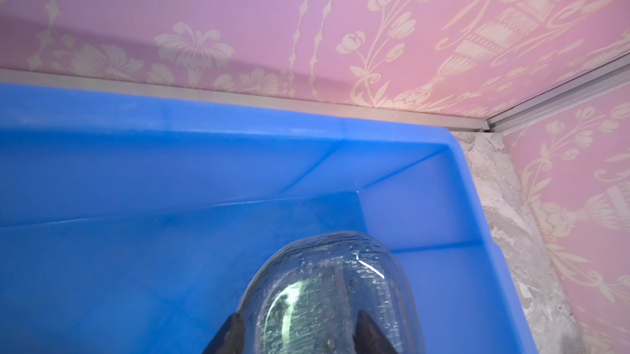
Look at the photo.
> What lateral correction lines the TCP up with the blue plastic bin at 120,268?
Something like 10.1 centimetres left.
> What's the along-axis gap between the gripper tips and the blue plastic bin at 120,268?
Around 3.6 centimetres forward.
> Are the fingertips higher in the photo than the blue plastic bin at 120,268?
No.
